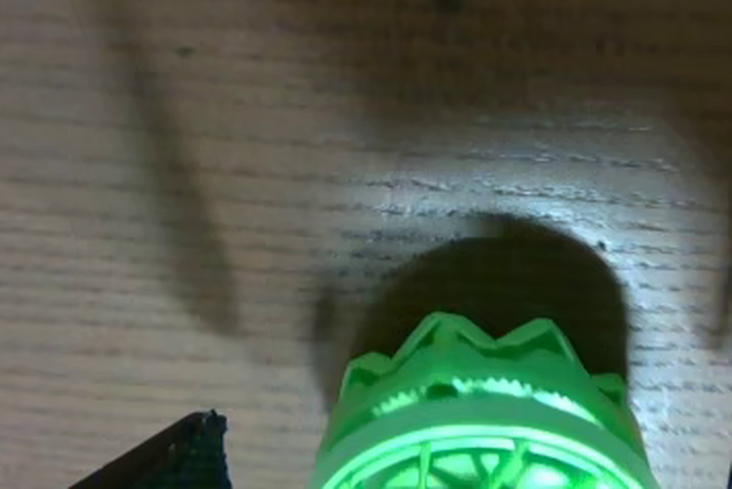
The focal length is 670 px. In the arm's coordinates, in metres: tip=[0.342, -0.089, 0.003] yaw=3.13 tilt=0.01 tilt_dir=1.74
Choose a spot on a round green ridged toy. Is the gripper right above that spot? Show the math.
Round green ridged toy: at (485, 483)
Where the gripper would land: (462, 451)
Error right in the image ≈ 0.003 m
Error up in the image ≈ 0.004 m
Image right, in the arm's axes = (cos(yaw), sin(yaw)) = (cos(3.13), sin(3.13)) = (-1.000, 0.012)
Image up, in the arm's axes = (-sin(yaw), cos(yaw)) = (-0.012, -1.000)
Move = error right × image right + error up × image up = 0.003 × (-1.000, 0.012) + 0.004 × (-0.012, -1.000) = (-0.003, -0.004) m
New position = tip + move = (0.342, -0.089) + (-0.003, -0.004) = (0.339, -0.093) m
Distance to move = √((-0.003)² + (-0.004)²) = 0.005 m
Lined up (within 0.02 m)? 0.005 < 0.02, so yes
